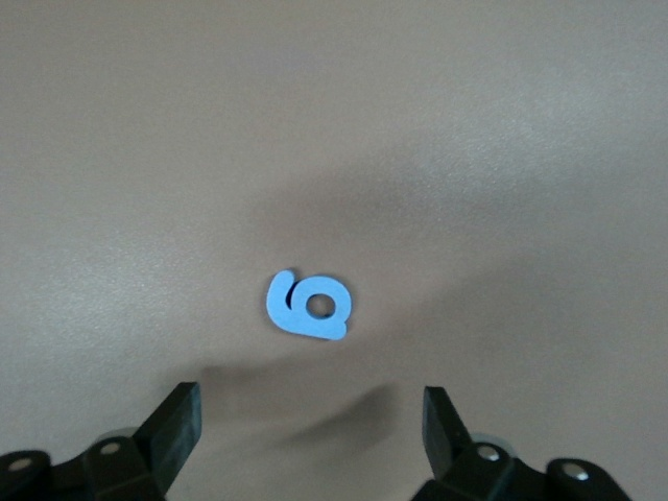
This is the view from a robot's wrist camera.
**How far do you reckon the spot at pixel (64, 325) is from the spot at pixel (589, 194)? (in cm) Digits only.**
22.7

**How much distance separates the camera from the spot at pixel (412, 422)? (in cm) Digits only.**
17.1

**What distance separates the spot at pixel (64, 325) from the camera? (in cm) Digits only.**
15.9

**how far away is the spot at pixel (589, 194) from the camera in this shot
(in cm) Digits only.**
17.7

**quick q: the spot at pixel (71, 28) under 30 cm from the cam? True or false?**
true

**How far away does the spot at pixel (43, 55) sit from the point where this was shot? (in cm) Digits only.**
15.8

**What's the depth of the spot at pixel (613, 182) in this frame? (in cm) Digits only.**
17.8

